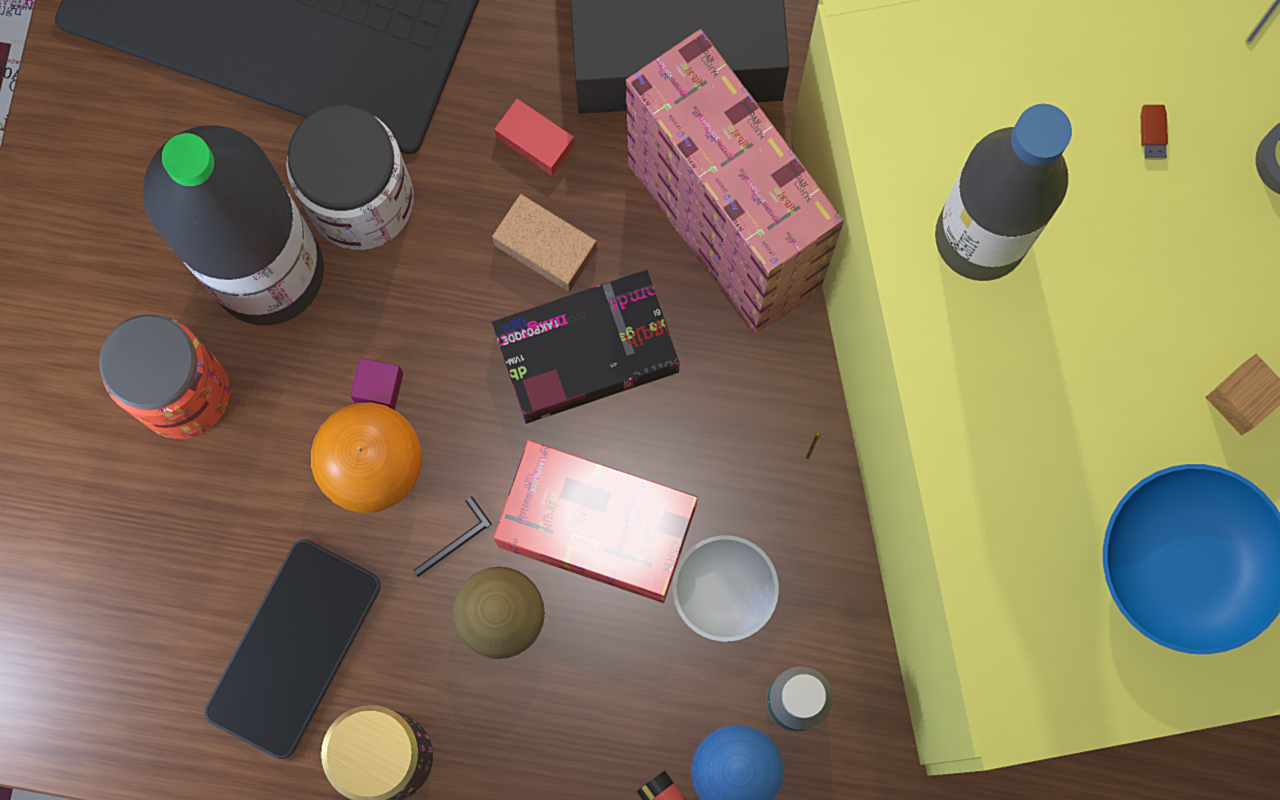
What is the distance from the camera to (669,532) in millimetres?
1654

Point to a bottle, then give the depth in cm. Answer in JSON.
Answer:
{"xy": [799, 699], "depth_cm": 160.5}

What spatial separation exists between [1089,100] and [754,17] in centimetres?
31.7

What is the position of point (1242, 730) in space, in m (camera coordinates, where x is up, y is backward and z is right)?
(-0.243, -1.690, 0.443)

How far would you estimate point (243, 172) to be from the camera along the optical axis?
149.4cm

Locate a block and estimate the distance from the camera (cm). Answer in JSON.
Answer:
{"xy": [534, 137], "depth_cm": 174.6}

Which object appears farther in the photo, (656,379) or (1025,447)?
(656,379)

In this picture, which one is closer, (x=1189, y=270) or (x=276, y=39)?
(x=1189, y=270)

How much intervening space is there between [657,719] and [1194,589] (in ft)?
1.463

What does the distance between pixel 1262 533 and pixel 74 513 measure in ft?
2.833

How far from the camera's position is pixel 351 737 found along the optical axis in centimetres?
157.0

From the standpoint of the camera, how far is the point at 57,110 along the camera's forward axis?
177.4cm

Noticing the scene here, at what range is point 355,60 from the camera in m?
1.768

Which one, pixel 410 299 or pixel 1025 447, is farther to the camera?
pixel 410 299

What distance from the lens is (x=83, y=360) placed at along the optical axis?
1.740 m

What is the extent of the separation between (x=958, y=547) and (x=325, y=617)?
514 millimetres

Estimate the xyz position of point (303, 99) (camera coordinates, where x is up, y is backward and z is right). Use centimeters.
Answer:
(23.1, -176.3, -25.8)

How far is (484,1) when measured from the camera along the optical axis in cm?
178.8

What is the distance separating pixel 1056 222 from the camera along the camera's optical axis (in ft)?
4.790
